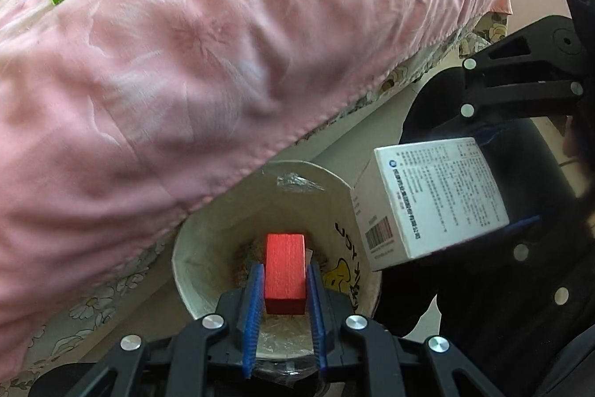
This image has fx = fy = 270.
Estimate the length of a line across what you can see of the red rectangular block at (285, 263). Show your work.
Actual size ≈ 4.2 cm
Opposite edges: (285, 233), (285, 314)
Apparent size = 314 - 233 = 81 px
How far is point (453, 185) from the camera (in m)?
0.091
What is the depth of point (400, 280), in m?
0.350
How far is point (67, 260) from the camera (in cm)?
13.0
